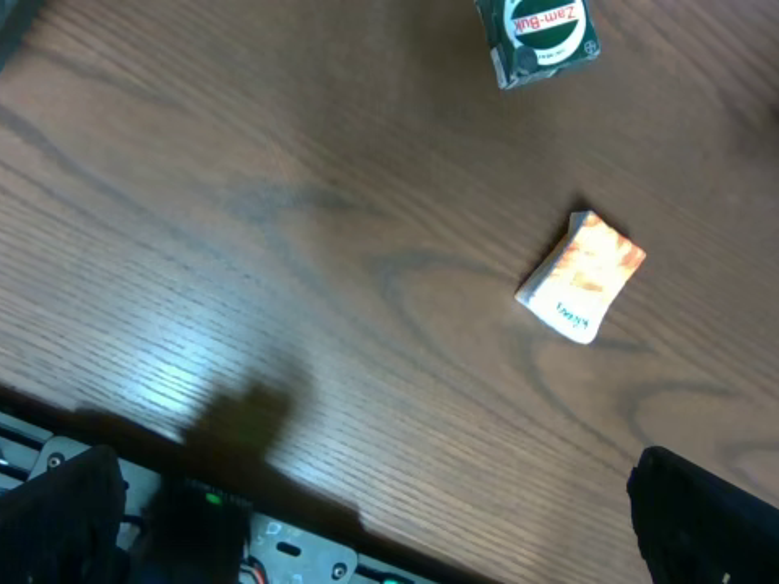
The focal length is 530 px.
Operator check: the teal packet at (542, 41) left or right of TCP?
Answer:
Right
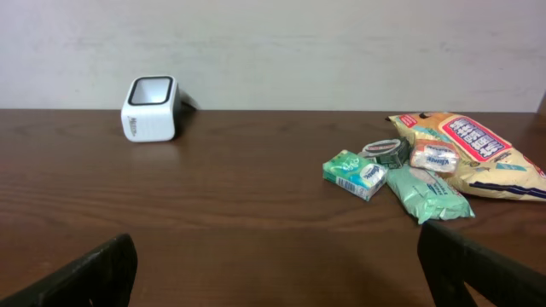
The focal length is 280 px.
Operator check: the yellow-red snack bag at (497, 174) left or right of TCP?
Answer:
Right
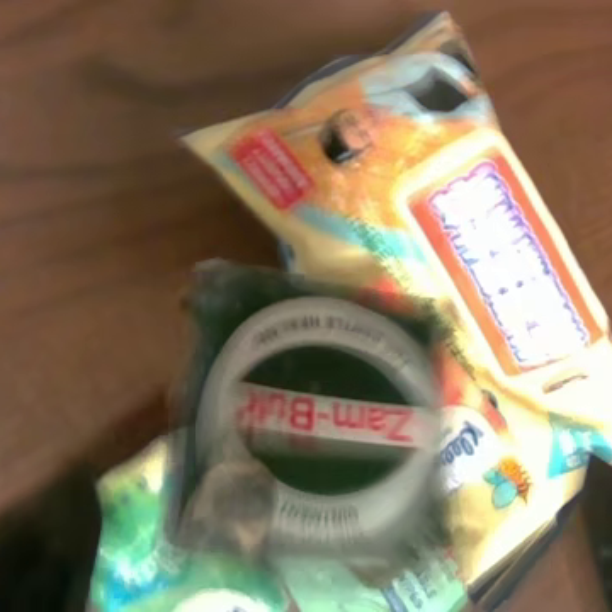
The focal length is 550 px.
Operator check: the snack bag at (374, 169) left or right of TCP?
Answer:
Right
